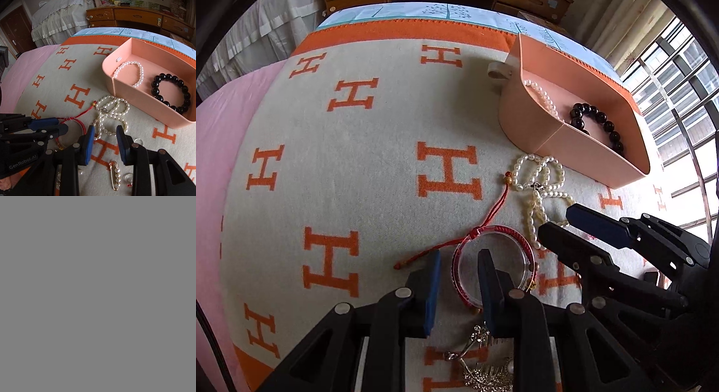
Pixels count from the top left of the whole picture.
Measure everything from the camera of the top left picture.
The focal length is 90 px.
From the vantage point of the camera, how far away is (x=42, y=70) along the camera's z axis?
0.892ft

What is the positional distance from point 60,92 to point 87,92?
6.6cm

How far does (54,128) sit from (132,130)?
0.115 meters

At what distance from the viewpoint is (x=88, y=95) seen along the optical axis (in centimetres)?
17.3

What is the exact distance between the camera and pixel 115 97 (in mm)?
157

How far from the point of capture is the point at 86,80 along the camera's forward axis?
0.193 m

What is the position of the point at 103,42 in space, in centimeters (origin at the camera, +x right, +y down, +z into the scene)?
(1.6, -18.5, 26.4)

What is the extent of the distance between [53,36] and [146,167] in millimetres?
1705

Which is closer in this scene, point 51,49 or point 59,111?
point 59,111

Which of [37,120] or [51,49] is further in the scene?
[51,49]

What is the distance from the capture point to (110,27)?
34.1 cm

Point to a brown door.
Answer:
[16, 29]

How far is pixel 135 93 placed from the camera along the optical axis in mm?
112

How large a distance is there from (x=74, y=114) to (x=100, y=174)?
0.361 feet

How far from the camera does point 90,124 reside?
145 millimetres

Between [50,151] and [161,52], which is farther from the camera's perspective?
[161,52]

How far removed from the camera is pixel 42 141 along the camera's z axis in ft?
0.255

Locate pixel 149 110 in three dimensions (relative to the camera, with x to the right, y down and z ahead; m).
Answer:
(0.075, 0.018, 0.119)
